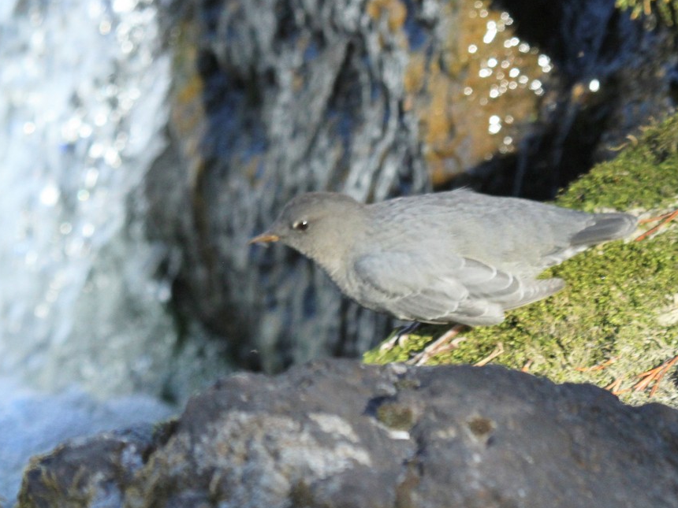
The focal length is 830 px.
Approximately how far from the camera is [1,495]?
6.29 metres

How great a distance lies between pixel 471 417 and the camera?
2.13 meters

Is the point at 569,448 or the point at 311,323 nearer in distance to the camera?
the point at 569,448

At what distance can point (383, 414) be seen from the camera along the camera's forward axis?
7.04 ft

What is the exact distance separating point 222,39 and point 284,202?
1784 millimetres

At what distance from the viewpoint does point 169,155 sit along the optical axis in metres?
8.19

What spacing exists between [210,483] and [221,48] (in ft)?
21.5

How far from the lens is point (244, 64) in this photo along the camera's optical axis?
789 cm

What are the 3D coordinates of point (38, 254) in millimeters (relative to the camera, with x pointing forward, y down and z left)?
(8366, 0, 2997)

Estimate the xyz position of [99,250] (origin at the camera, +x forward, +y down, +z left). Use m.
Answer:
(8.39, -0.04, 2.40)

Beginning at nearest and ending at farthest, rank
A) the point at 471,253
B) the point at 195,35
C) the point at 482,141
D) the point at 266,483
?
1. the point at 266,483
2. the point at 471,253
3. the point at 482,141
4. the point at 195,35

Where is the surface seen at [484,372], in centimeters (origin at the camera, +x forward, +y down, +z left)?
(233, 34, -41)

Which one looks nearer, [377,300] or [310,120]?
[377,300]

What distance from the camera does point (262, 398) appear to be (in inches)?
84.6

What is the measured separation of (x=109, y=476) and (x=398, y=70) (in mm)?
5202

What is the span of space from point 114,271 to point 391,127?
337cm

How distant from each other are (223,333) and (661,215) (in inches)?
206

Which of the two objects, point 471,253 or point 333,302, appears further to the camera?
point 333,302

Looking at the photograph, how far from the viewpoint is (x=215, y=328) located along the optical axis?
27.4 feet

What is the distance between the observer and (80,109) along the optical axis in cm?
820

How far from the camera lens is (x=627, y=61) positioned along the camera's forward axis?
19.6 ft

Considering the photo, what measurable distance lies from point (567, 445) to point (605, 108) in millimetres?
4520

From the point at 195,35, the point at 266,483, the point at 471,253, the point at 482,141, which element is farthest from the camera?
the point at 195,35
